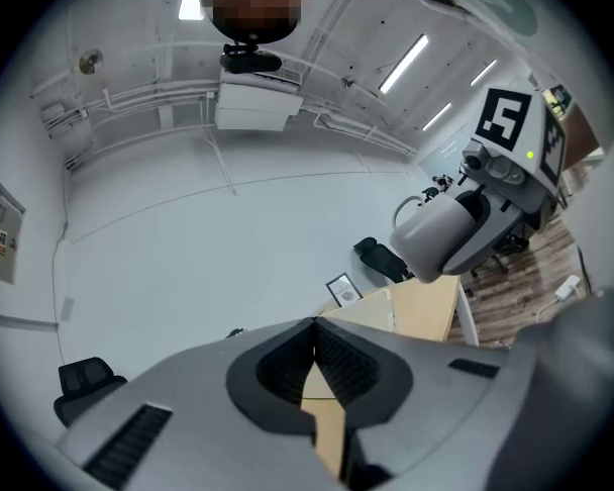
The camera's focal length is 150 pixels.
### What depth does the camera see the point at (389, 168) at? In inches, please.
About 117.9 in

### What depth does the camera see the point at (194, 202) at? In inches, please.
About 40.1 in

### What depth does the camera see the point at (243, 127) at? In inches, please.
About 51.5 in

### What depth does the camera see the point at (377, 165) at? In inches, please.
About 107.4 in

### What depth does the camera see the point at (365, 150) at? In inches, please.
About 109.6 in

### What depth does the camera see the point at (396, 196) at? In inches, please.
About 101.2 in

